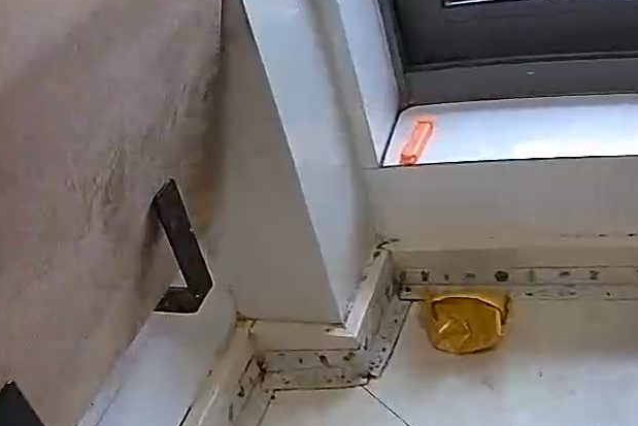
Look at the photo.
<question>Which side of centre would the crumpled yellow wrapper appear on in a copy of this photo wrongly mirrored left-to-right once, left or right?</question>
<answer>left</answer>
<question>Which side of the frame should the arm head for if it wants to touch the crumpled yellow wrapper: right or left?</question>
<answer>right</answer>
